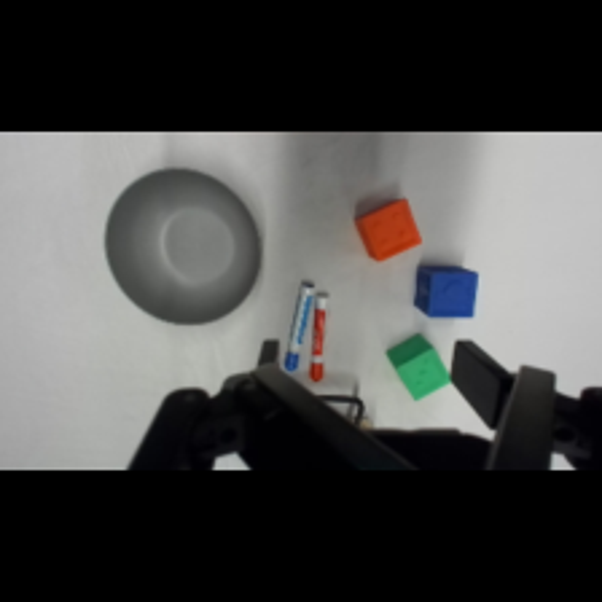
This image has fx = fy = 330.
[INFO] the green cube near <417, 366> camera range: 40.7 cm
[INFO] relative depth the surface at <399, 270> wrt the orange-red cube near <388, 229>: 5.8 cm
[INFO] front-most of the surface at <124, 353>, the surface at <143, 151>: The surface at <143, 151>
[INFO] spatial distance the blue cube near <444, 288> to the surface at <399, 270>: 6.8 cm
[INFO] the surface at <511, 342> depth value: 45.2 cm
